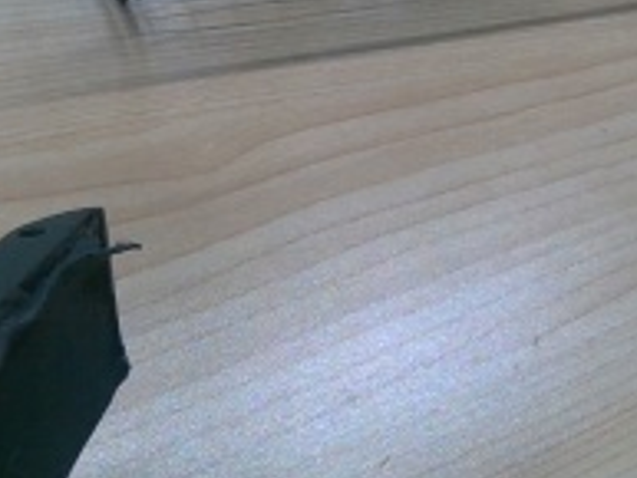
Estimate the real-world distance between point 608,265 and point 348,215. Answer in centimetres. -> Around 7.1 centimetres
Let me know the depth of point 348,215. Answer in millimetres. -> Around 178 millimetres
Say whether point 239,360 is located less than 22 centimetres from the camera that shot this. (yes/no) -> Yes
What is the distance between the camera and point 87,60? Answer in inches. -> Around 7.5 inches
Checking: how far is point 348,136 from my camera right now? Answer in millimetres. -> Around 194 millimetres
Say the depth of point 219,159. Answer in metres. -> Around 0.181 metres
